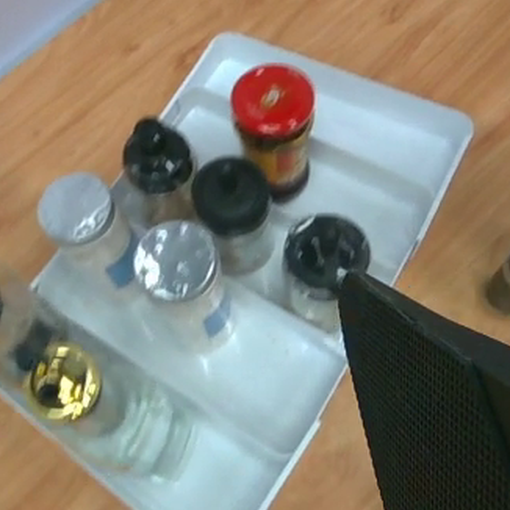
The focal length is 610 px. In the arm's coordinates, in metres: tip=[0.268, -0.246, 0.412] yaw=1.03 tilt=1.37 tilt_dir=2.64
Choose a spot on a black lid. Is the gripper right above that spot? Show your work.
Black lid: pixel (232, 199)
Going straight down, the gripper lands at: (257, 465)
Error right in the picture: about -0.002 m
Error up in the picture: about 0.180 m
Picture right, in the arm's axes = (cos(yaw), sin(yaw)) = (cos(1.03), sin(1.03)) = (0.515, 0.857)
Picture up, in the arm's axes = (-sin(yaw), cos(yaw)) = (-0.857, 0.515)
Move = error right * picture right + error up * picture up = -0.002 * (0.515, 0.857) + 0.180 * (-0.857, 0.515) = (-0.155, 0.091) m
New position = tip + move = (0.268, -0.246) + (-0.155, 0.091) = (0.113, -0.155) m
Distance to move = sqrt((-0.155)^2 + 0.091^2) = 0.180 m
Lined up (within 0.02 m)? 0.180 >= 0.02, so no
